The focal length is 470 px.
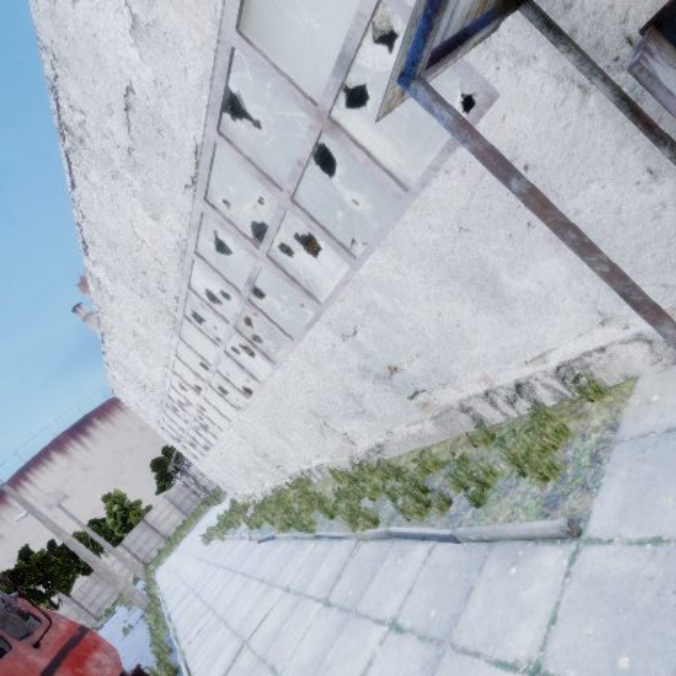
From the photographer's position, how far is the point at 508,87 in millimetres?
3401

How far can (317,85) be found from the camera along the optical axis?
486 inches

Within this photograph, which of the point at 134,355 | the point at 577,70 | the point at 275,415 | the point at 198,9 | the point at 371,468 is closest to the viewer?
the point at 577,70

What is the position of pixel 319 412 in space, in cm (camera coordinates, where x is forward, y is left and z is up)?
(928, 37, -150)

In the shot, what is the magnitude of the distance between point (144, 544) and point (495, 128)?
5371 centimetres

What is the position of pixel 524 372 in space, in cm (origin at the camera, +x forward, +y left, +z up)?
(520, -211, -40)

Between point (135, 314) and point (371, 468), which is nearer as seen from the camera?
point (371, 468)

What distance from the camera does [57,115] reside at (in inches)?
296

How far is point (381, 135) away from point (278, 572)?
66.8 feet

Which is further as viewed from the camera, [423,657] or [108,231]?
[108,231]

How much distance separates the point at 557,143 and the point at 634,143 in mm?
503

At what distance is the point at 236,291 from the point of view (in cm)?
801

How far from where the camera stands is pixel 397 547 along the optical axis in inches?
228

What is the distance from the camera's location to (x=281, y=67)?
459cm

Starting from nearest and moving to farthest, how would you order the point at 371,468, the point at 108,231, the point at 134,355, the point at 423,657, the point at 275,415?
the point at 423,657 < the point at 371,468 < the point at 108,231 < the point at 275,415 < the point at 134,355

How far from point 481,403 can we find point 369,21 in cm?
438

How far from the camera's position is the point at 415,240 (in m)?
4.87

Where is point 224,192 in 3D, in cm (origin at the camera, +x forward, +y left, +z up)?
(1257, 300, 385)

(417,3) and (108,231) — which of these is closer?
(417,3)

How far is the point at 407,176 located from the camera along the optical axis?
12.4m

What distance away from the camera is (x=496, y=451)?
5541mm

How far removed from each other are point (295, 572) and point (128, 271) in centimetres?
704

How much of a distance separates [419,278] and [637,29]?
2829mm
